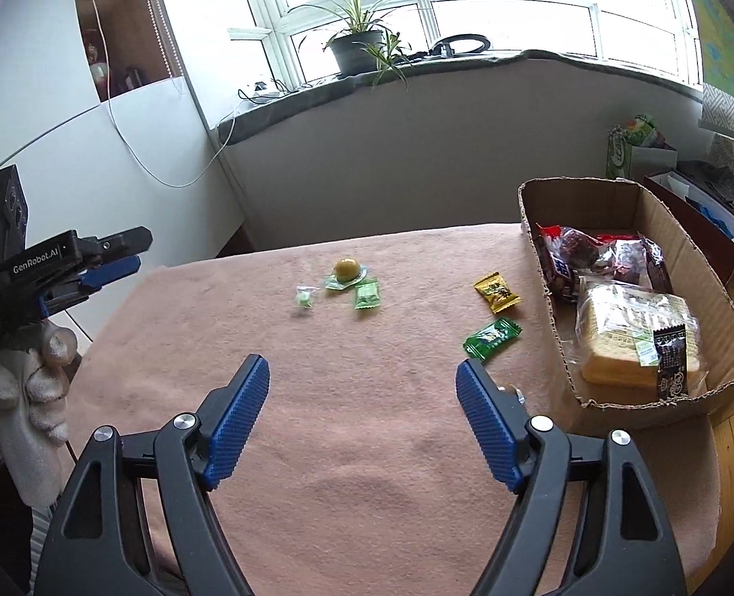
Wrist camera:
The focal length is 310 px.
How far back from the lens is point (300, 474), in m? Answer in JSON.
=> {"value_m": 0.185}
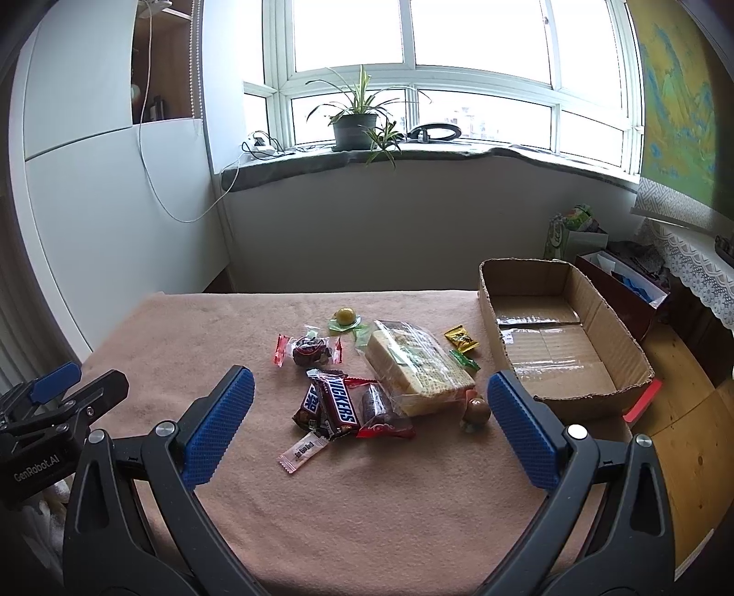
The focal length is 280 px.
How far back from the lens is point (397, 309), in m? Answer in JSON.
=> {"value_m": 0.410}
